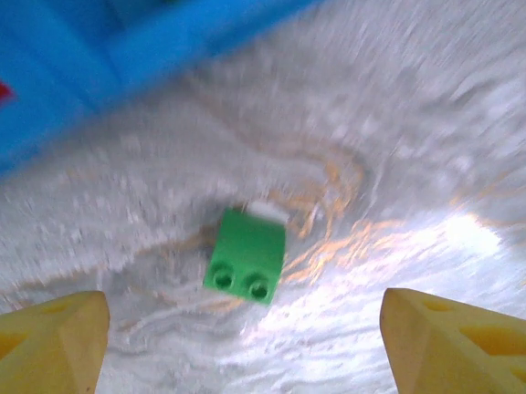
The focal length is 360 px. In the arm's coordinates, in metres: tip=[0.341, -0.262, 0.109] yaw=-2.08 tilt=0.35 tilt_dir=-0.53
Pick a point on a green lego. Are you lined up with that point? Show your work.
Green lego: pixel (245, 270)
Where the gripper would land: (242, 238)
Error right in the picture ≈ 0.001 m
Error up in the picture ≈ -0.013 m
Picture right, in the arm's axes = (cos(yaw), sin(yaw)) = (cos(-2.08), sin(-2.08)) = (-0.487, -0.873)
Picture up, in the arm's axes = (-sin(yaw), cos(yaw)) = (0.873, -0.487)
Move = error right × picture right + error up × picture up = 0.001 × (-0.487, -0.873) + (-0.013) × (0.873, -0.487) = (-0.012, 0.005) m
Goal = tip + move = (0.341, -0.262) + (-0.012, 0.005) = (0.329, -0.257) m
Distance to move = √((-0.012)² + 0.005²) = 0.013 m
Lined up (within 0.02 m)? 0.013 < 0.02, so yes
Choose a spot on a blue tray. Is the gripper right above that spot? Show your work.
Blue tray: pixel (74, 31)
Where the gripper would land: (242, 238)
Error right in the picture ≈ -0.048 m
Error up in the picture ≈ 0.075 m
Picture right, in the arm's axes = (cos(yaw), sin(yaw)) = (cos(-2.08), sin(-2.08)) = (-0.487, -0.873)
Picture up, in the arm's axes = (-sin(yaw), cos(yaw)) = (0.873, -0.487)
Move = error right × picture right + error up × picture up = -0.048 × (-0.487, -0.873) + 0.075 × (0.873, -0.487) = (0.089, 0.005) m
Goal = tip + move = (0.341, -0.262) + (0.089, 0.005) = (0.430, -0.257) m
Distance to move = √(0.089² + 0.005²) = 0.089 m
Lined up (within 0.02 m)? 0.089 ≥ 0.02, so no
